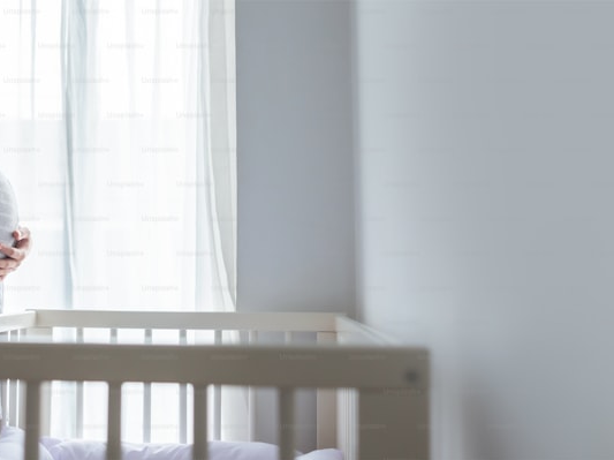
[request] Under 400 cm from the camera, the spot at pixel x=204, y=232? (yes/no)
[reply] yes
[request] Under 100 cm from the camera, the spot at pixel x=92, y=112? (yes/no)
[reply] no
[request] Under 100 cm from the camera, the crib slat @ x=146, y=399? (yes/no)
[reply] no
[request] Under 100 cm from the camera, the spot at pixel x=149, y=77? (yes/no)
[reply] no
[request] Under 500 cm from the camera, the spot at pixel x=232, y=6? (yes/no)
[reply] yes
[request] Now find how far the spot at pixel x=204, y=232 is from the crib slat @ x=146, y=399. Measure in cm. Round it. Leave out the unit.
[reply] 46
